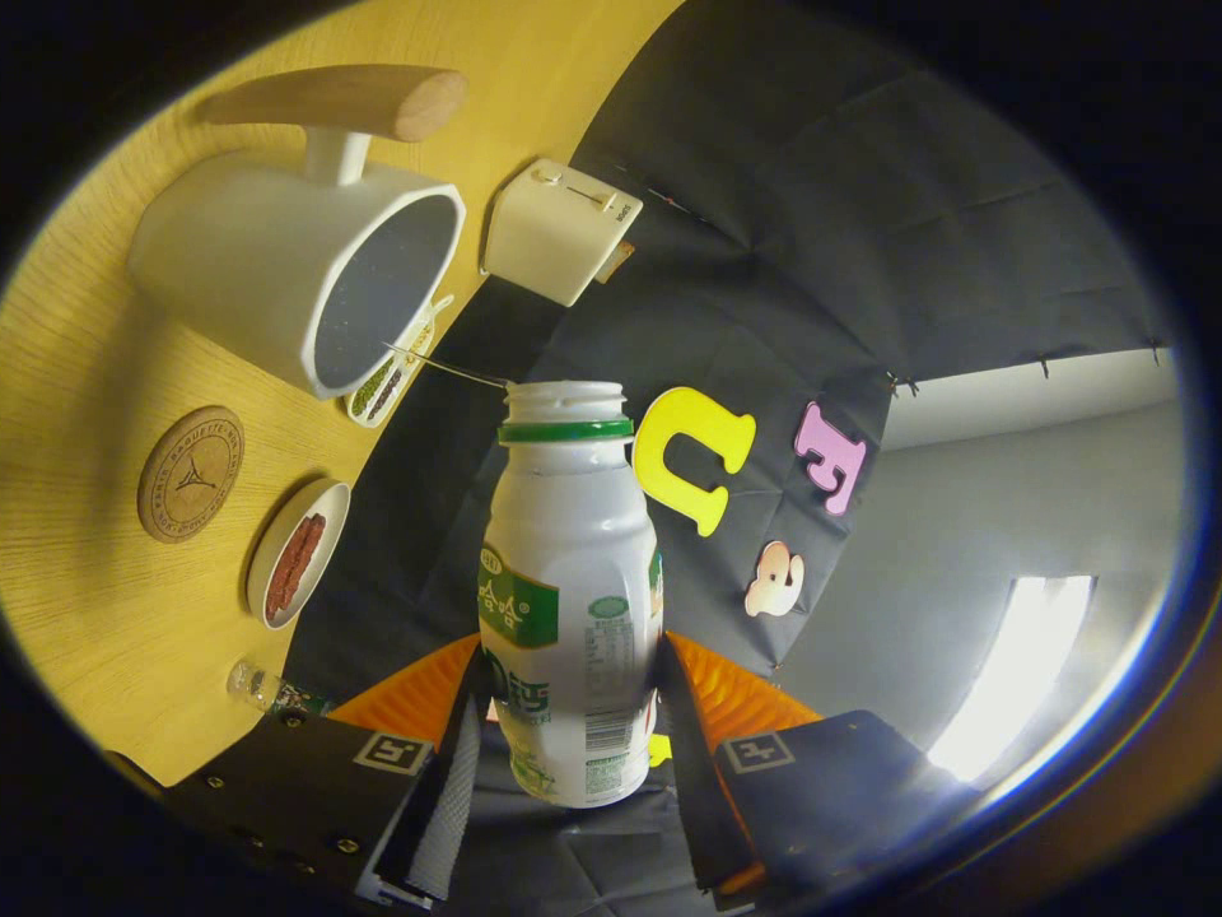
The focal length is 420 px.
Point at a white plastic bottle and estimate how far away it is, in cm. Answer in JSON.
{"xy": [569, 573], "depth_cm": 10.0}
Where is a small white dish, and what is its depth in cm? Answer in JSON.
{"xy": [298, 550], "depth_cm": 36.5}
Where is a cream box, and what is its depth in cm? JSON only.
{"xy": [556, 229], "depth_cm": 43.5}
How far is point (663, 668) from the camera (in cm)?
11.8
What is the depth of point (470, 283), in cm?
61.1
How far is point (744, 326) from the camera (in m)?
1.058
